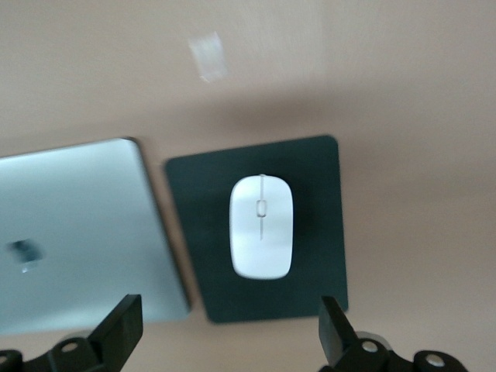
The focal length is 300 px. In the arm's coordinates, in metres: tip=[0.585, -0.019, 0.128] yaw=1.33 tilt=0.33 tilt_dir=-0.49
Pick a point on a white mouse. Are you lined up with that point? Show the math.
White mouse: pixel (260, 208)
Going straight down, the gripper lands at: (249, 203)
Offset right in the image ≈ 0.010 m
Offset up in the image ≈ -0.005 m
Image right, in the arm's axes = (cos(yaw), sin(yaw)) = (cos(1.33), sin(1.33)) = (0.238, 0.971)
Image up, in the arm's axes = (-sin(yaw), cos(yaw)) = (-0.971, 0.238)
Move = offset right * image right + offset up * image up = 0.010 * (0.238, 0.971) + (-0.005) * (-0.971, 0.238) = (0.007, 0.009) m
Target = tip + move = (0.585, -0.019) + (0.007, 0.009) = (0.592, -0.010) m
Length of the move = sqrt(0.007^2 + 0.009^2) = 0.011 m
Lined up (within 0.02 m)? 0.011 < 0.02, so yes
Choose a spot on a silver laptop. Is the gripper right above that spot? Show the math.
Silver laptop: pixel (83, 240)
Going straight down, the gripper lands at: (249, 203)
Offset right in the image ≈ -0.173 m
Offset up in the image ≈ -0.046 m
Image right, in the arm's axes = (cos(yaw), sin(yaw)) = (cos(1.33), sin(1.33)) = (0.238, 0.971)
Image up, in the arm's axes = (-sin(yaw), cos(yaw)) = (-0.971, 0.238)
Move = offset right * image right + offset up * image up = -0.173 * (0.238, 0.971) + (-0.046) * (-0.971, 0.238) = (0.003, -0.179) m
Target = tip + move = (0.585, -0.019) + (0.003, -0.179) = (0.588, -0.198) m
Length of the move = sqrt(0.003^2 + (-0.179)^2) = 0.179 m
Lined up (within 0.02 m)? 0.179 >= 0.02, so no
